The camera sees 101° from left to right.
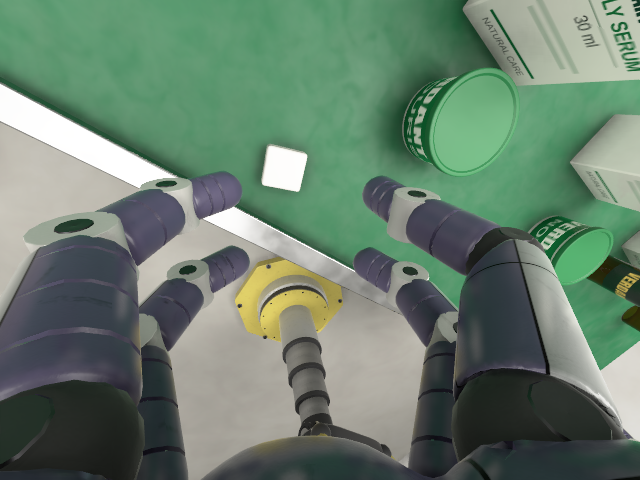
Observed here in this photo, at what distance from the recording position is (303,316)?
125.2cm

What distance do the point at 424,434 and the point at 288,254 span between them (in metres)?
0.305

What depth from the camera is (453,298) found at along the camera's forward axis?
1.790 feet

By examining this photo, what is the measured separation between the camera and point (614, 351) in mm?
835

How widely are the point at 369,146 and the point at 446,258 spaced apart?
27.1 centimetres

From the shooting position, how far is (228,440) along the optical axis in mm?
1975

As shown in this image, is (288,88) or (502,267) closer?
(502,267)

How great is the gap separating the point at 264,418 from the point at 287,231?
6.819 feet

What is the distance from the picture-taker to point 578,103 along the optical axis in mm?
403

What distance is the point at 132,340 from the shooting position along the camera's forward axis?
0.229 ft

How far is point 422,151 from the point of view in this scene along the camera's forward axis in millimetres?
332

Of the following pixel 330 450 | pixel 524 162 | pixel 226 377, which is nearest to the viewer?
pixel 330 450

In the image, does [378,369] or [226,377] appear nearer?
[226,377]

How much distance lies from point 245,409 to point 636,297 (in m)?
2.058

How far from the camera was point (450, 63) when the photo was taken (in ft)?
1.103

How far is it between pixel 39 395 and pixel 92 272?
40 mm

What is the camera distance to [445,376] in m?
0.119

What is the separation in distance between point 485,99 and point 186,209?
324 mm

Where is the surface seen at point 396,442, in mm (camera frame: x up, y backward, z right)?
(-1983, -2604, 749)

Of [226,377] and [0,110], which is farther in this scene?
[226,377]

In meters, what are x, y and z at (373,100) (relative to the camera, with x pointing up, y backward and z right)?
(0.176, -0.336, 0.068)

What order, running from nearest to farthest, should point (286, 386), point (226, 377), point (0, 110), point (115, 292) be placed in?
point (115, 292)
point (0, 110)
point (226, 377)
point (286, 386)

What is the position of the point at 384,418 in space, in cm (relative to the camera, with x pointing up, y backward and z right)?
(-157.0, -233.9, 56.7)
